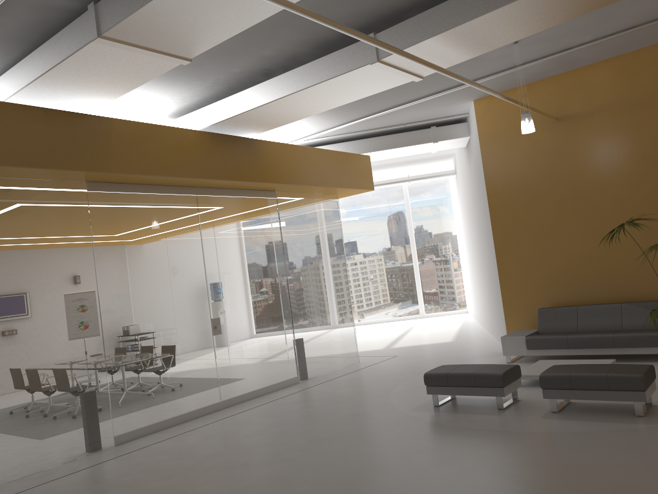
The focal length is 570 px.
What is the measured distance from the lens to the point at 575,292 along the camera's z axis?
932cm

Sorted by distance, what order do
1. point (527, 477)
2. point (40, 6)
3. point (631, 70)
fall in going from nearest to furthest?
1. point (527, 477)
2. point (40, 6)
3. point (631, 70)

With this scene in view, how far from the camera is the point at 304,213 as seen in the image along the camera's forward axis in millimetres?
10348

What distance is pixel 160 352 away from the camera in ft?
25.2

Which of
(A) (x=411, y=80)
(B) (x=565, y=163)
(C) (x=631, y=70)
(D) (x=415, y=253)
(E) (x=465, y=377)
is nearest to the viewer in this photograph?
(E) (x=465, y=377)

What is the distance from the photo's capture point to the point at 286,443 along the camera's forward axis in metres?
6.15

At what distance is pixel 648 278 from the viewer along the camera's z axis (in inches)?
341

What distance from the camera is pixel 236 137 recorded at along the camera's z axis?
8.60 metres

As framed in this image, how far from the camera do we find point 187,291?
816cm

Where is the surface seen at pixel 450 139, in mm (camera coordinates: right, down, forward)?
(2442, -2144, 11487)

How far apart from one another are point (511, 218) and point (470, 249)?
4.74 metres

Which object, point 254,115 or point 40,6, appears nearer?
point 40,6

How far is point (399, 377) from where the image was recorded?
903cm

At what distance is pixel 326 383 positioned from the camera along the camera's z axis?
30.5 ft

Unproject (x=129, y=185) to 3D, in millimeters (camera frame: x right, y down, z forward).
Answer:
(-2659, -823, 7642)

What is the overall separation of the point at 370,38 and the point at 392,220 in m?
13.5

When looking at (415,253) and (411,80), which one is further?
(415,253)

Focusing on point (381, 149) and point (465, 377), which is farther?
point (381, 149)

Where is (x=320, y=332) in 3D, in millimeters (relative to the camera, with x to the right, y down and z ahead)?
(-145, 1535, 10276)

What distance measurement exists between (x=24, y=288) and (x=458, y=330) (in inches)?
401

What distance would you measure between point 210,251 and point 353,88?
3233mm

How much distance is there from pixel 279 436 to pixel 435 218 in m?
12.8

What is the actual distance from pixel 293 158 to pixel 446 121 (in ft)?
12.3
